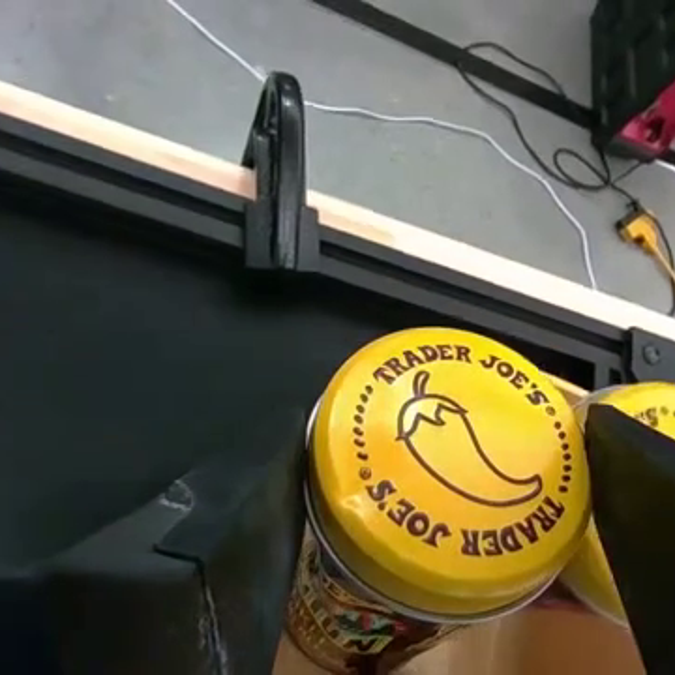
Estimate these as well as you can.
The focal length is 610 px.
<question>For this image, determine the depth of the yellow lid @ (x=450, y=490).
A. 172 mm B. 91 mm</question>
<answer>B. 91 mm</answer>
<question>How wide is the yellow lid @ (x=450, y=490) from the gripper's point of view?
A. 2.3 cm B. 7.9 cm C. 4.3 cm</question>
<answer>C. 4.3 cm</answer>
